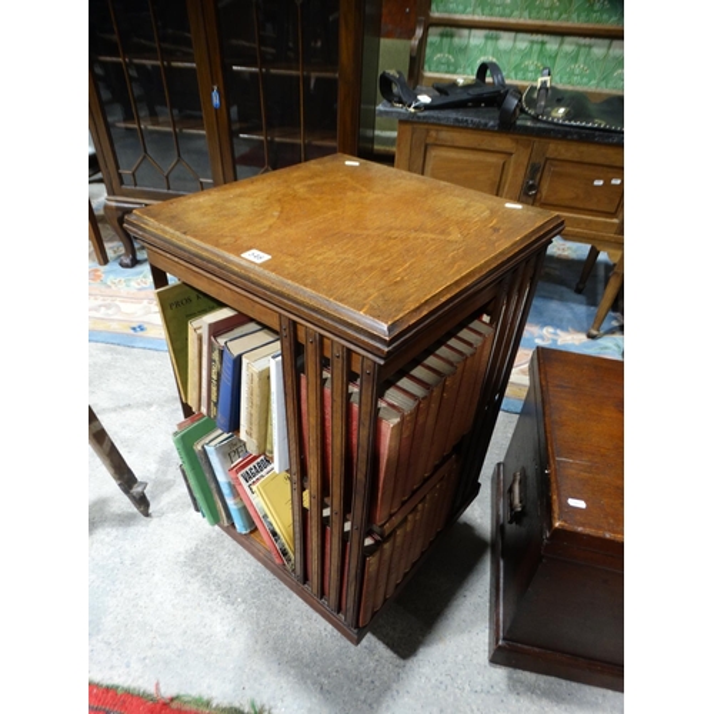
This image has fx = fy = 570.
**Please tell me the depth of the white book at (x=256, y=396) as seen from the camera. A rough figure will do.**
920 millimeters

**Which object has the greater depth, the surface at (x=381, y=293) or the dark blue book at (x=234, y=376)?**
the dark blue book at (x=234, y=376)

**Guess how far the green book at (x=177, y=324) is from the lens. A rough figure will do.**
1021 millimeters

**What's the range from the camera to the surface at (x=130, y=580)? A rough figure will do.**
1254 millimeters

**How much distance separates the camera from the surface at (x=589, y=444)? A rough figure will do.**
1006 millimeters

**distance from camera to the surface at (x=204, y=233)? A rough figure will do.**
850 millimeters

